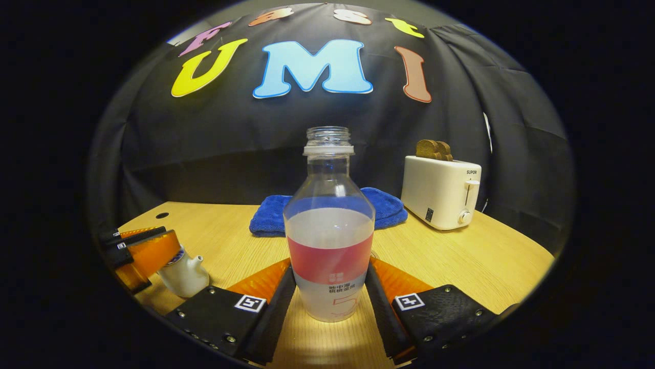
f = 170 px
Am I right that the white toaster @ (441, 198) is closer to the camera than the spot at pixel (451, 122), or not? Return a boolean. true
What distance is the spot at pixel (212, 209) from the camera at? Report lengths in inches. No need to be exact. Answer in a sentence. I'd say 16 inches.
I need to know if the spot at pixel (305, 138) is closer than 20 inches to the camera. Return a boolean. true
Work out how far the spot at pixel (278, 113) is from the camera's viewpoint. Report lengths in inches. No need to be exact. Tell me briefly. About 15 inches from the camera.
